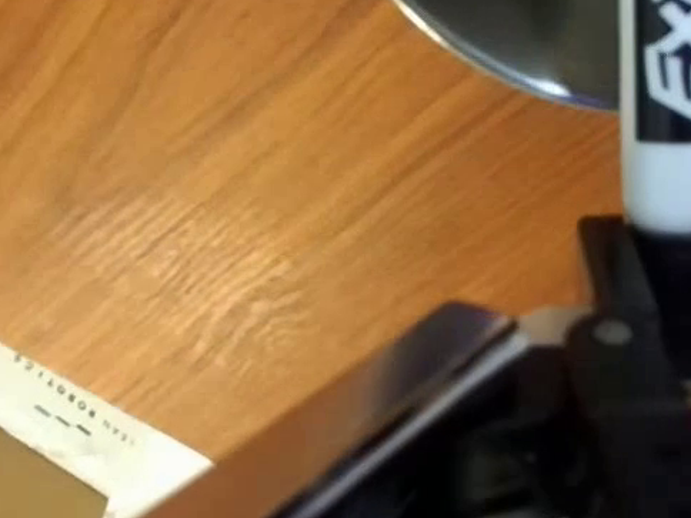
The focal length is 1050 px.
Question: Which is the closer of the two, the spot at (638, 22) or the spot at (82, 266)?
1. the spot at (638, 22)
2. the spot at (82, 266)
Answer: 1. the spot at (638, 22)

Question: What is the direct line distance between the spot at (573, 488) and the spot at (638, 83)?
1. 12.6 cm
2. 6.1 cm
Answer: 2. 6.1 cm

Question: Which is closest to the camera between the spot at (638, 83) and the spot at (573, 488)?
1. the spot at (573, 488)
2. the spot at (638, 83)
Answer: 1. the spot at (573, 488)

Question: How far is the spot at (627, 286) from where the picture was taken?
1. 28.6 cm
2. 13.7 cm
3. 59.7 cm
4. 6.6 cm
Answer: 2. 13.7 cm

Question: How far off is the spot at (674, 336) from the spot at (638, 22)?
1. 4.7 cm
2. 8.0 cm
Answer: 1. 4.7 cm

